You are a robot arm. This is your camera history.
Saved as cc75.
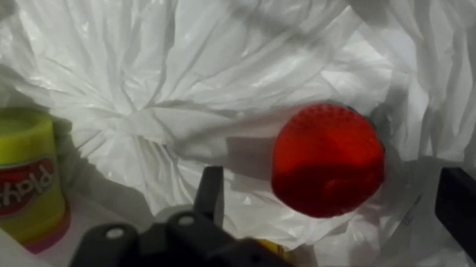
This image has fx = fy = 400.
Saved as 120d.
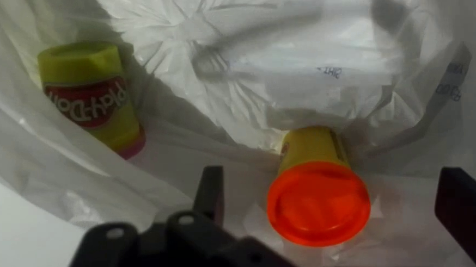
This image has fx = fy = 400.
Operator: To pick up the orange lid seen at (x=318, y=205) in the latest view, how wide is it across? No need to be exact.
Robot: Looks like 5 cm.
